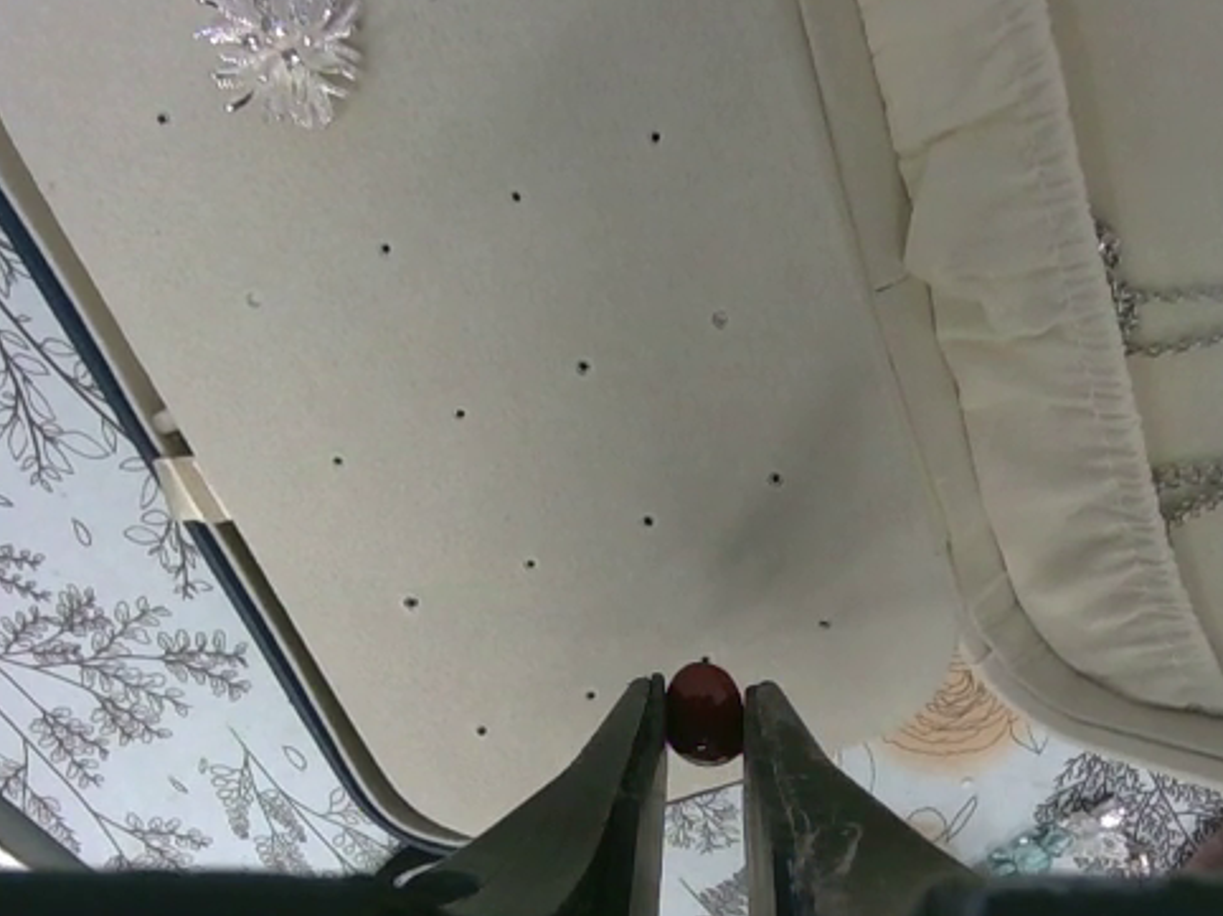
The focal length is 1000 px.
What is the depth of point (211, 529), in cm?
15.7
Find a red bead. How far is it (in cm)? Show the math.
Position in the image: (706, 701)
Opposite edges: (704, 663), (704, 765)
Size in pixels = 765 - 663 = 102 px
Actual size ~ 1.5 cm
Depth = focal length * actual size / size in pixels = 1000 * 1.5 / 102 = 14.7 cm
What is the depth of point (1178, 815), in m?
0.220
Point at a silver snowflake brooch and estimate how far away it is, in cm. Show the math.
Position in the image: (282, 29)
Opposite edges: (206, 41), (346, 41)
Size in pixels = 346 - 206 = 140 px
Actual size ~ 1.8 cm
Depth = focal length * actual size / size in pixels = 1000 * 1.8 / 140 = 12.9 cm
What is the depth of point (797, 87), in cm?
13.1
